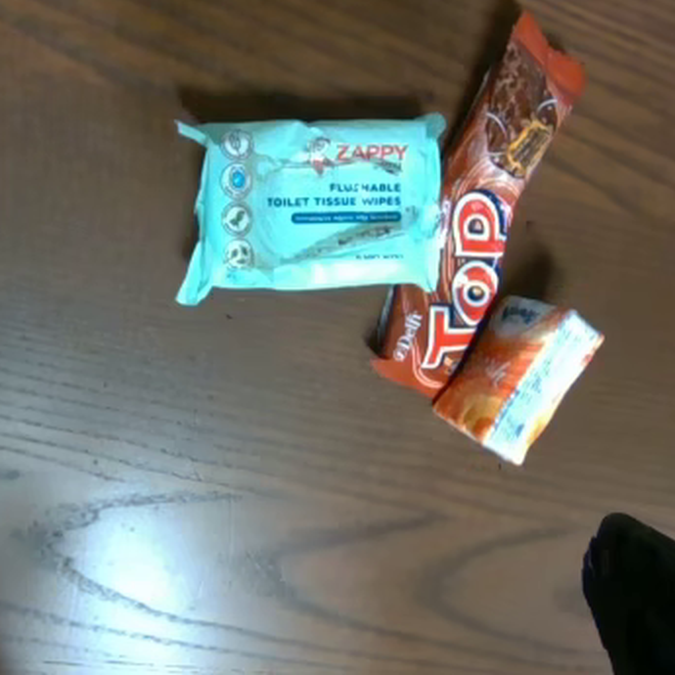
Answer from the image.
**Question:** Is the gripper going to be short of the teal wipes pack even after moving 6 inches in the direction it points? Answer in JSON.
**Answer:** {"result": true}

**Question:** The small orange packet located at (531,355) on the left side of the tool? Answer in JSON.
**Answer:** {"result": false}

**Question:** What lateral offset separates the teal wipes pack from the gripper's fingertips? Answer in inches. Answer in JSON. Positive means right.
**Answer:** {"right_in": 0.7}

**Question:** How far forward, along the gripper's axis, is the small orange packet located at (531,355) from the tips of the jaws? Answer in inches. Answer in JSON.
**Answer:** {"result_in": 7.1}

